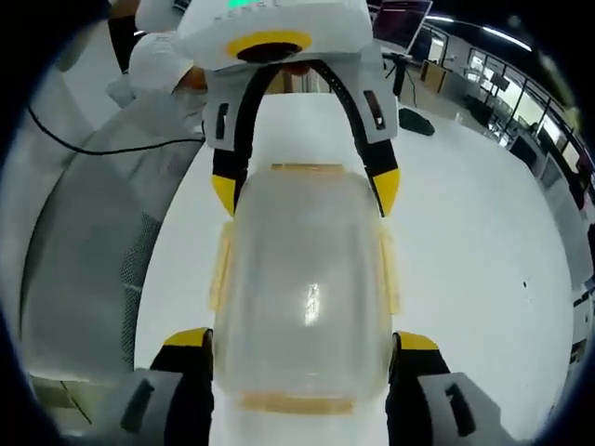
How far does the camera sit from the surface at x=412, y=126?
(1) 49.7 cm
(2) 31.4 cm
2
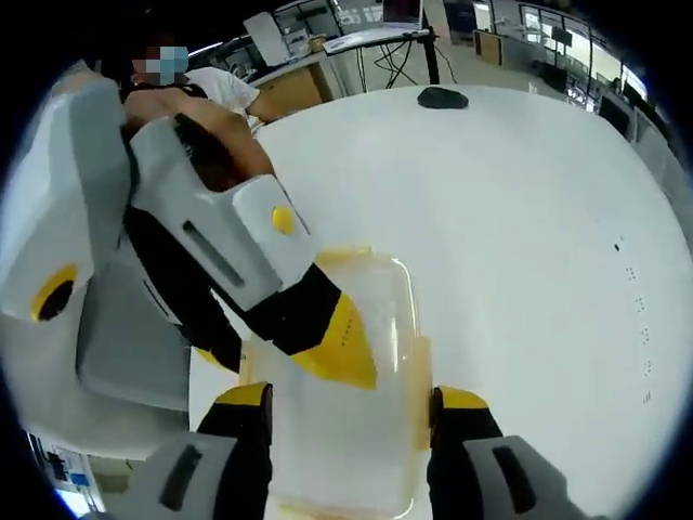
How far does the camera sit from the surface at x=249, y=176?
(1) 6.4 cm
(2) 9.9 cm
1
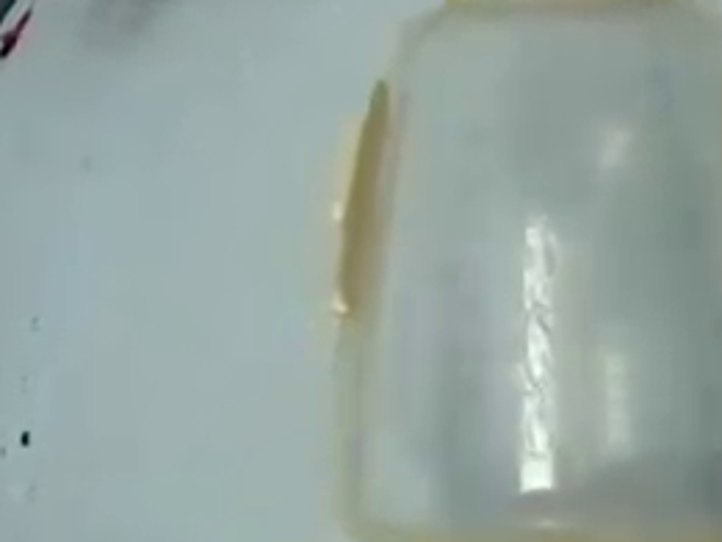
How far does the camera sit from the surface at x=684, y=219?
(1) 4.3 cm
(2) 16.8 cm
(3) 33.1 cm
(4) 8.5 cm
2
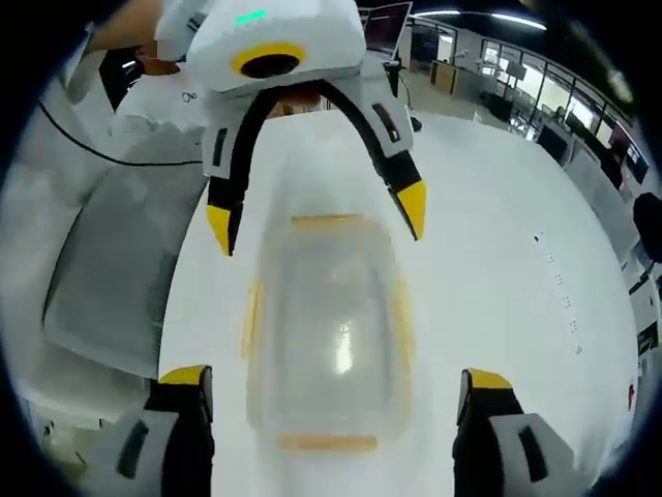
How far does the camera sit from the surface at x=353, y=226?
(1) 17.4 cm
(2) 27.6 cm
2
